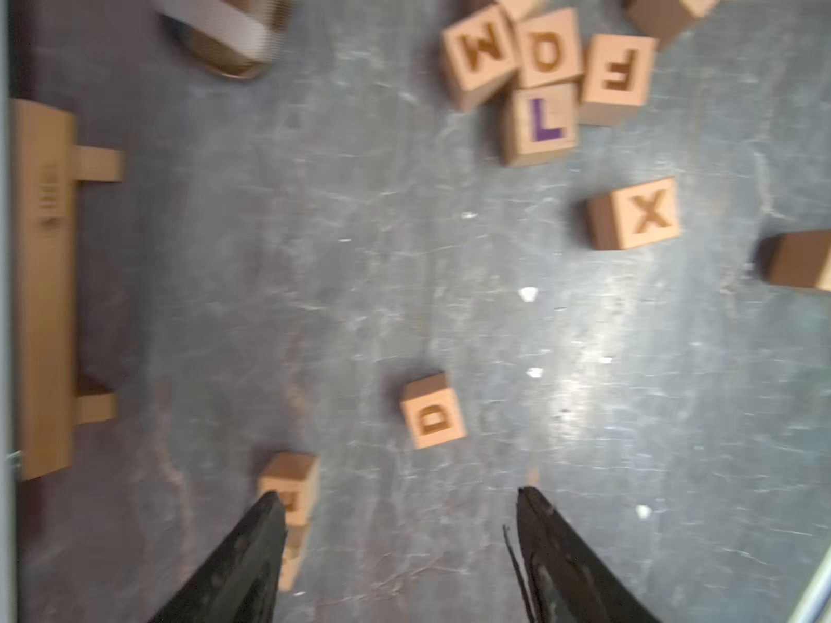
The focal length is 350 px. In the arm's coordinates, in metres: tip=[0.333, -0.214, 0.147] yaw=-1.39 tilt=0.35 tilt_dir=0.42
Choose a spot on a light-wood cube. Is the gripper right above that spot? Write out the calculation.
Light-wood cube: at (620, 57)
Where the gripper would land: (419, 359)
Gap right in the picture ≈ 0.102 m
Gap up in the picture ≈ 0.156 m
Picture right, in the arm's axes = (cos(yaw), sin(yaw)) = (cos(-1.39), sin(-1.39)) = (0.180, -0.984)
Picture up, in the arm's axes = (-sin(yaw), cos(yaw)) = (0.984, 0.180)
Move = gap right × picture right + gap up × picture up = 0.102 × (0.180, -0.984) + 0.156 × (0.984, 0.180) = (0.172, -0.072) m
Goal = tip + move = (0.333, -0.214) + (0.172, -0.072) = (0.505, -0.286) m
Distance to move = √(0.172² + (-0.072)²) = 0.186 m
Lined up (within 0.02 m)? 0.186 ≥ 0.02, so no
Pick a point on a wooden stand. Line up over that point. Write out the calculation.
Wooden stand: at (53, 163)
Where the gripper would land: (419, 359)
Gap right in the picture ≈ -0.190 m
Gap up in the picture ≈ 0.111 m
Picture right, in the arm's axes = (cos(yaw), sin(yaw)) = (cos(-1.39), sin(-1.39)) = (0.180, -0.984)
Picture up, in the arm's axes = (-sin(yaw), cos(yaw)) = (0.984, 0.180)
Move = gap right × picture right + gap up × picture up = -0.190 × (0.180, -0.984) + 0.111 × (0.984, 0.180) = (0.075, 0.207) m
Goal = tip + move = (0.333, -0.214) + (0.075, 0.207) = (0.408, -0.007) m
Distance to move = √(0.075² + 0.207²) = 0.220 m
Lined up before moving (within 0.02 m)? 0.220 ≥ 0.02, so no
